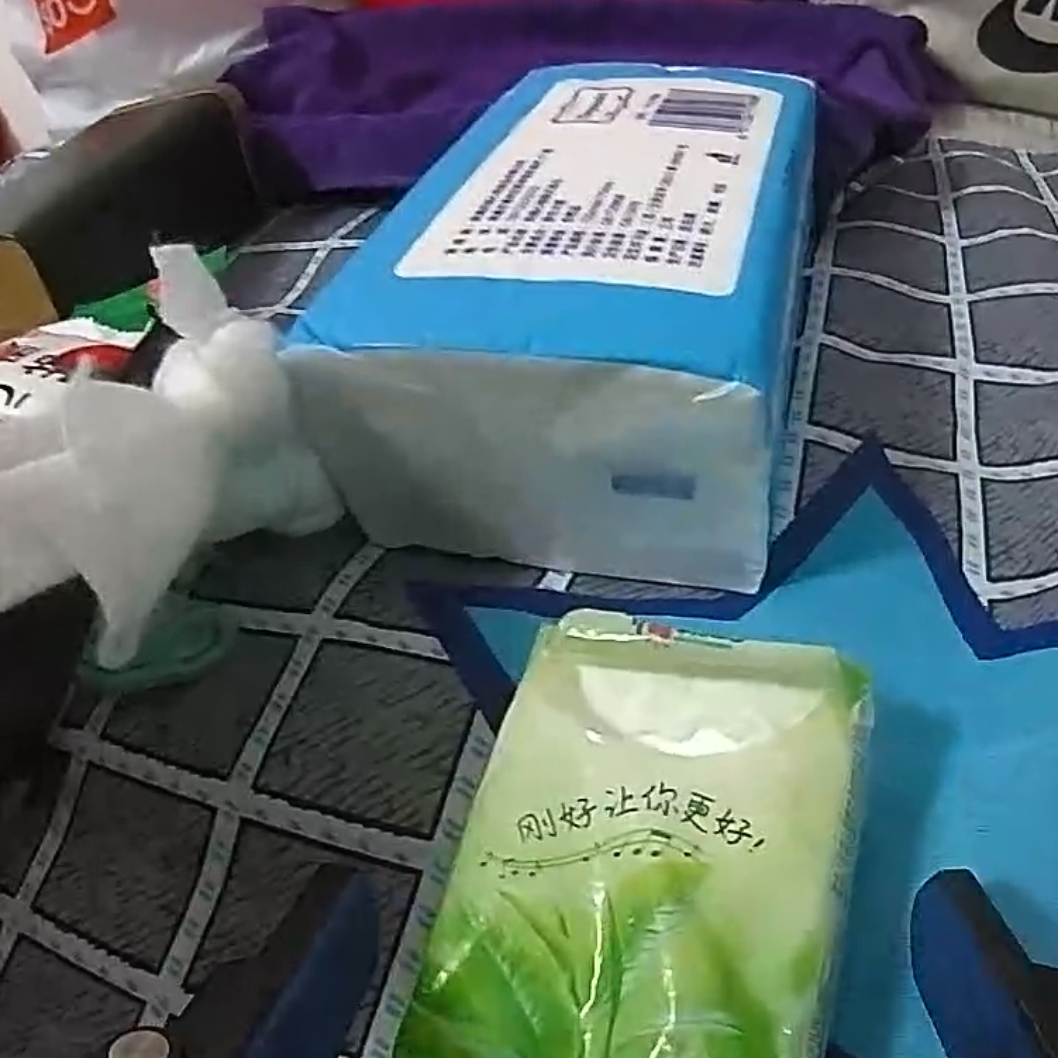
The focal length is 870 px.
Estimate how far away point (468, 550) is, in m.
0.177
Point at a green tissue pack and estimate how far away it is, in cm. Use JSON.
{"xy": [631, 948], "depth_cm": 9.6}
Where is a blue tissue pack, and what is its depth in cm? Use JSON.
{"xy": [545, 369], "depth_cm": 13.4}
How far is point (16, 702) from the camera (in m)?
0.095
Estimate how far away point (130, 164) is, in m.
0.218
